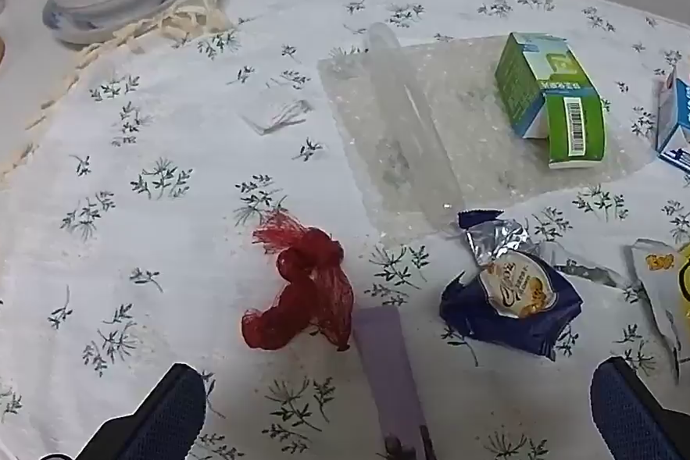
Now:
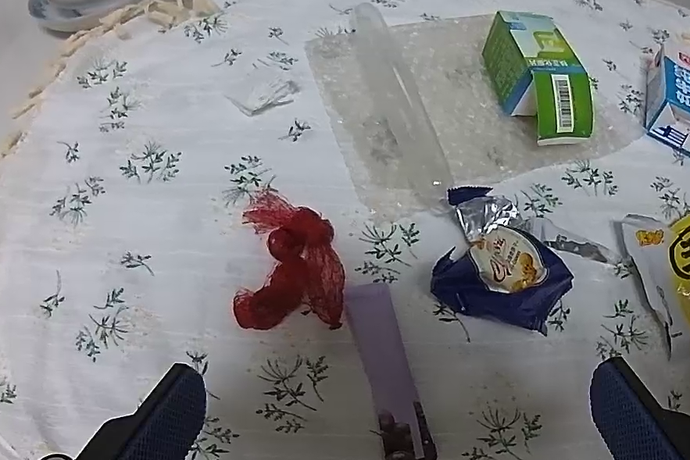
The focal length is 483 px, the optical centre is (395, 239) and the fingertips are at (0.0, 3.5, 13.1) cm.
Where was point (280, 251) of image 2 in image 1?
[289, 272]
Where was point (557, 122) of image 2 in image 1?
[569, 145]
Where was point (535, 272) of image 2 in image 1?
[544, 296]
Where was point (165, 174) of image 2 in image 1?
[175, 191]
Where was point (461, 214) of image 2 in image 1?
[471, 237]
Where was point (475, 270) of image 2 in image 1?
[484, 295]
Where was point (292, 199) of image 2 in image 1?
[302, 219]
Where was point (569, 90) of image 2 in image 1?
[581, 113]
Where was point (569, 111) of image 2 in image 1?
[581, 134]
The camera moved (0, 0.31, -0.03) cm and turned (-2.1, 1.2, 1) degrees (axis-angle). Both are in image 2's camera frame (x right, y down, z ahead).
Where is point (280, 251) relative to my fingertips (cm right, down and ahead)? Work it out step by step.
In image 1: (289, 272)
Lens distortion: small
Without the rotation = (289, 272) rotated by (2.1, -1.2, -1) degrees = (279, 256)
Parallax in y = 256 - 251 = 5 px, too small to triangulate
Estimated depth ≈ 25.7 cm
Right of the camera ≈ -6.3 cm
Down from the camera ≈ 0.7 cm
Offset = (right, down, depth) - fingertips = (-6.3, 0.7, 25.7) - (0.0, 3.5, 13.1) = (-6.3, -2.8, 12.6) cm
Between the fingers? no
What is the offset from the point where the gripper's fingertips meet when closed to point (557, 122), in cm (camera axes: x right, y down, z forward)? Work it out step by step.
In image 1: (569, 145)
Lens distortion: small
Without the rotation = (569, 145) rotated by (2.1, -1.2, -1) degrees = (557, 124)
Parallax in y = 124 - 122 = 2 px, too small to triangulate
Estimated depth ≈ 31.8 cm
Right of the camera ≈ 11.3 cm
Down from the camera ≈ -8.2 cm
Offset = (right, down, depth) - fingertips = (11.3, -8.2, 31.8) - (0.0, 3.5, 13.1) = (11.3, -11.7, 18.7) cm
Between the fingers? no
